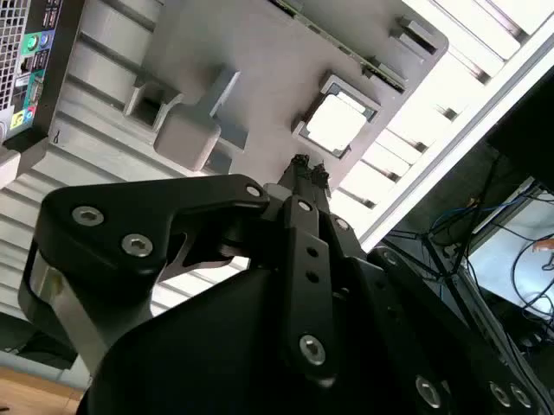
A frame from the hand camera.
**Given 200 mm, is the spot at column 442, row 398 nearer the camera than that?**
Yes.

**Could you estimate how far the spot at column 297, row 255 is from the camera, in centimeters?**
Its depth is about 8.9 cm.

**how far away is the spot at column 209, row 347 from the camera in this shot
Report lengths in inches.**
I'd estimate 2.5 in.

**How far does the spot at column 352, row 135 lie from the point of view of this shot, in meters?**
It's about 0.313 m away.

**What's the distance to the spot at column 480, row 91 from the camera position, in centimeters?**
Its depth is about 31.2 cm.

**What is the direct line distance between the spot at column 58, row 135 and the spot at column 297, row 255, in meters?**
Approximately 0.345 m.

